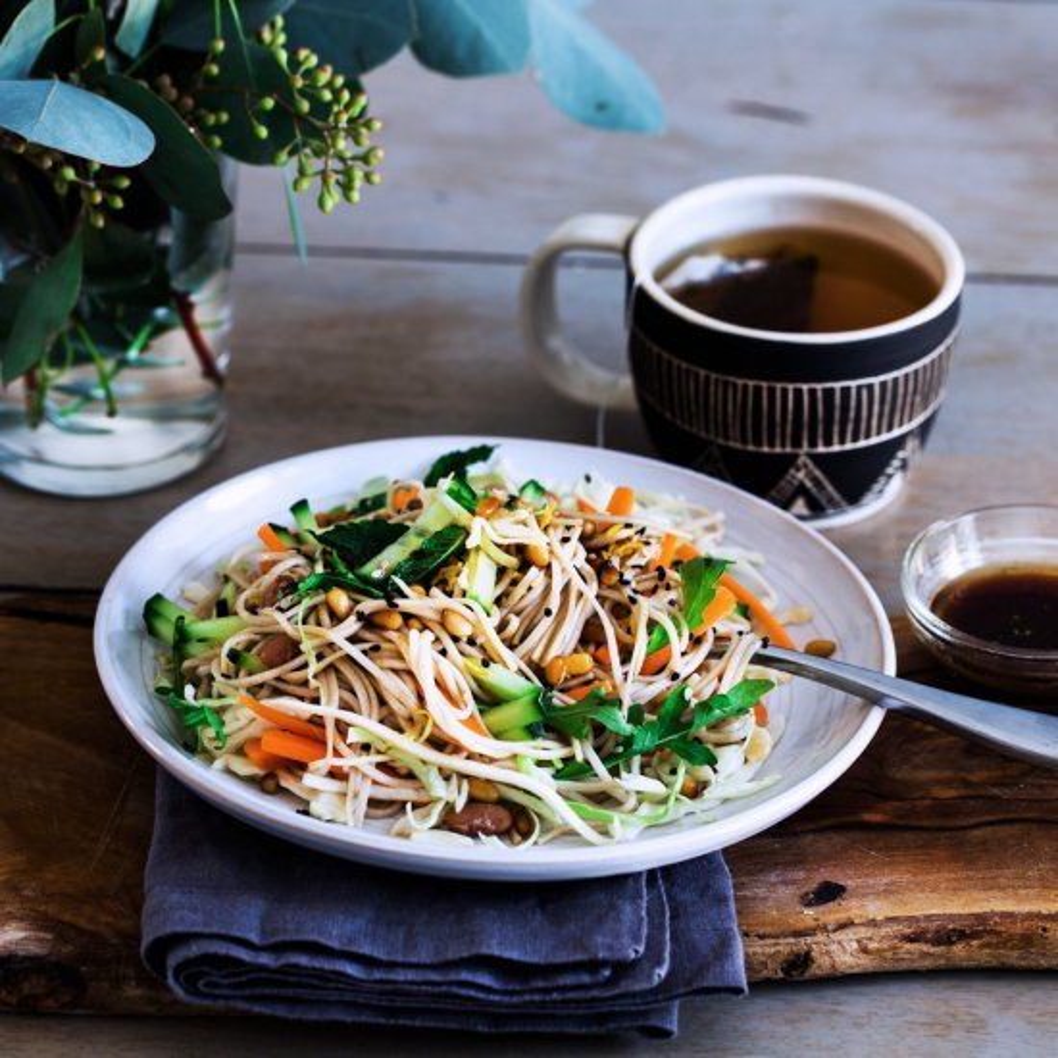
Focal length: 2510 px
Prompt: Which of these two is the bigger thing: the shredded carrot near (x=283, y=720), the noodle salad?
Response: noodle salad

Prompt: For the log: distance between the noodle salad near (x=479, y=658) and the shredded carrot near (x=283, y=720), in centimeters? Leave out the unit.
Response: 5.8

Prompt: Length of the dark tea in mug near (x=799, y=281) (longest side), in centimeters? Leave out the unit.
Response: 9.5

